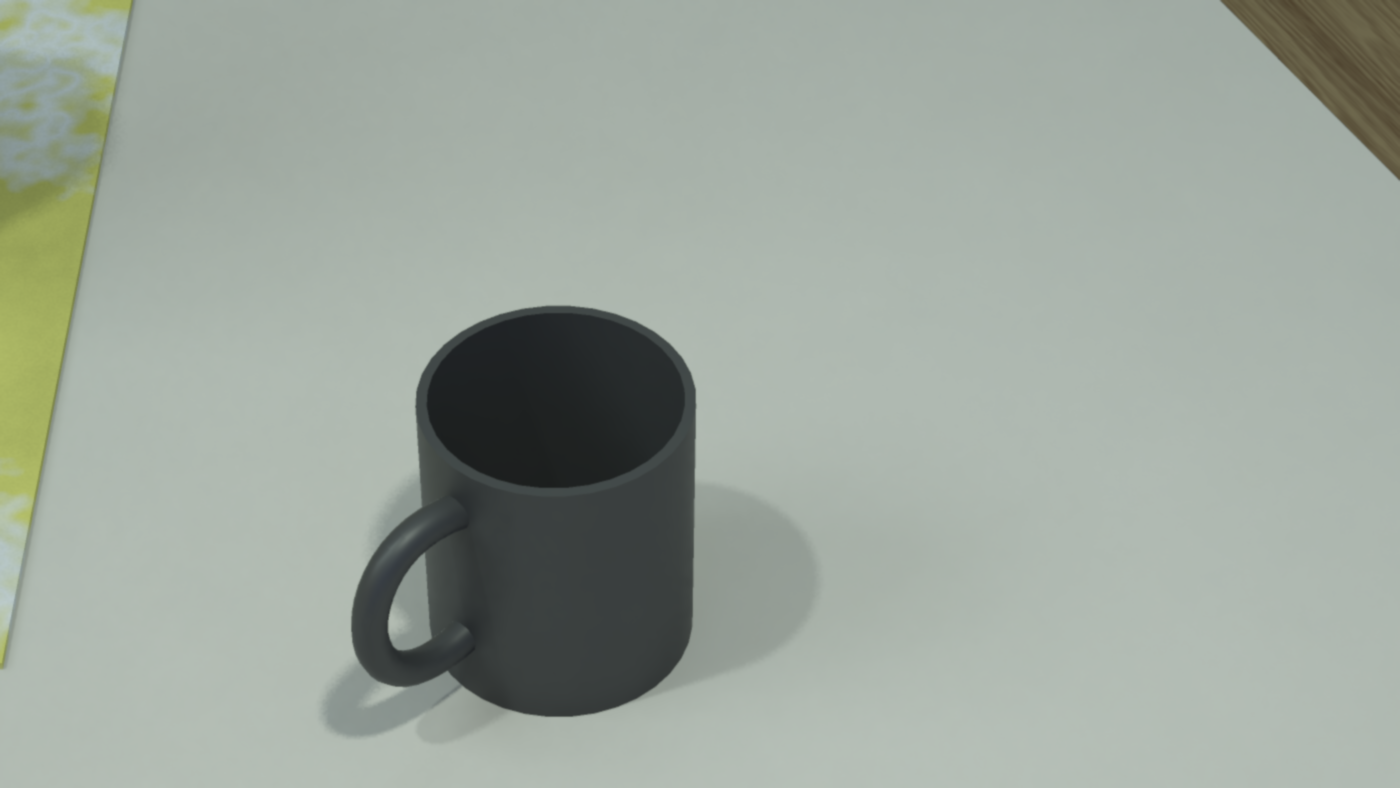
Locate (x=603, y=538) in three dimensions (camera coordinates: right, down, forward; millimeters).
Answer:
(-25, 38, 822)

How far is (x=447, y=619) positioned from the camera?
2.828 ft

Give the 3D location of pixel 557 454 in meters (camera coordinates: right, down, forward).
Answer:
(-0.041, 0.017, 0.898)

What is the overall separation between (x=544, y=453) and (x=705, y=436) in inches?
2.78

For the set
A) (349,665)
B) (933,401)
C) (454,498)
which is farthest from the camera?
(933,401)

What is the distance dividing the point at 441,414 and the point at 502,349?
2.5 cm

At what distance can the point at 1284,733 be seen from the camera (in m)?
0.866

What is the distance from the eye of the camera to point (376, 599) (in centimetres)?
81.3

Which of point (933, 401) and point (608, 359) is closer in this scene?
point (608, 359)

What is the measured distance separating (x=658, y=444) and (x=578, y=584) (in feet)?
0.202

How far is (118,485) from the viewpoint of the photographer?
0.931m

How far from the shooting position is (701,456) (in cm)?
94.4

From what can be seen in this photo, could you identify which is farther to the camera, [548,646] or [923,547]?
[923,547]

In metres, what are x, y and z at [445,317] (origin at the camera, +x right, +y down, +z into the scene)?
(-0.080, -0.024, 0.988)

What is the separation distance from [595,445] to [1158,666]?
6.73 inches

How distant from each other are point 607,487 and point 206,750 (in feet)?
0.460

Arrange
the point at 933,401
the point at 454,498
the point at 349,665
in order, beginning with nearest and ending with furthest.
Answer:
the point at 454,498, the point at 349,665, the point at 933,401

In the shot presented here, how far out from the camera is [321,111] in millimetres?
1065

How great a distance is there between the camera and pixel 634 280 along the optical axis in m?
1.003

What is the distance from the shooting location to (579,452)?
0.897 m

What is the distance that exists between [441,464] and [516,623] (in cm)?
5.2

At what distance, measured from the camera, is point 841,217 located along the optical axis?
1027mm

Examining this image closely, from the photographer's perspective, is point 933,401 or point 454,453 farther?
point 933,401
